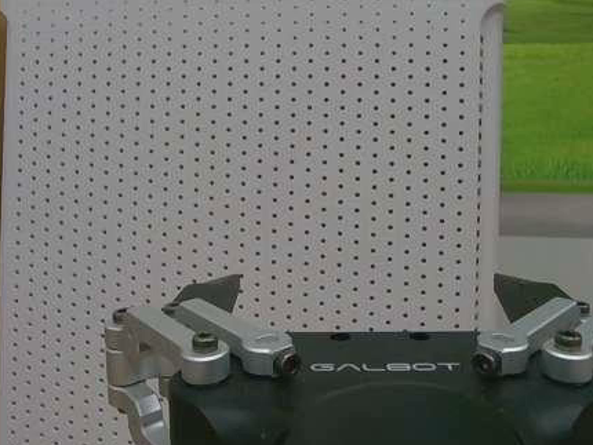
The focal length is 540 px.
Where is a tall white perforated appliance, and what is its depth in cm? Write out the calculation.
Position in the image: (272, 110)
Edge pixels: (3, 205), (497, 211)
Size in the image = √((497 − 3)² + (211 − 205)²) = 494 px
True size ≈ 53.8 cm
Depth = focal length × true size / size in the image = 540 × 53.8 / 494 = 58.8 cm
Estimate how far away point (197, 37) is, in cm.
57.6
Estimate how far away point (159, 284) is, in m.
0.577
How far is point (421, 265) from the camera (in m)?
0.543
